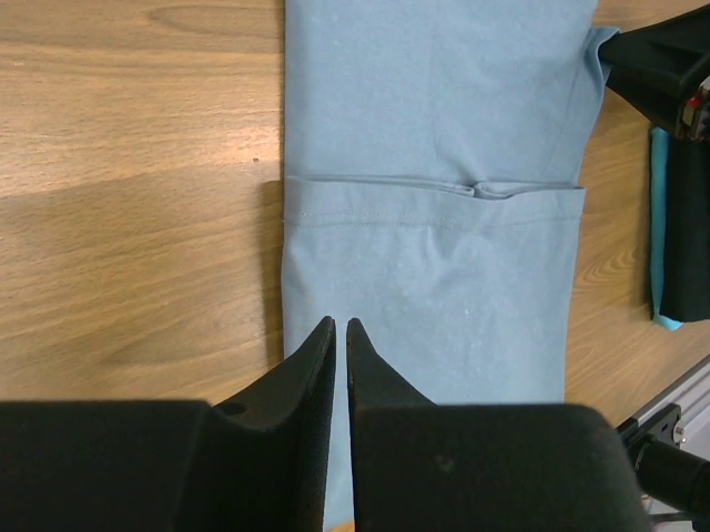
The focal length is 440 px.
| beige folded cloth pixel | No beige folded cloth in this image. |
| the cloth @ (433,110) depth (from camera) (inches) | 11 |
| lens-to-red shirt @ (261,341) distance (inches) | No red shirt visible. |
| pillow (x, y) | No pillow in view. |
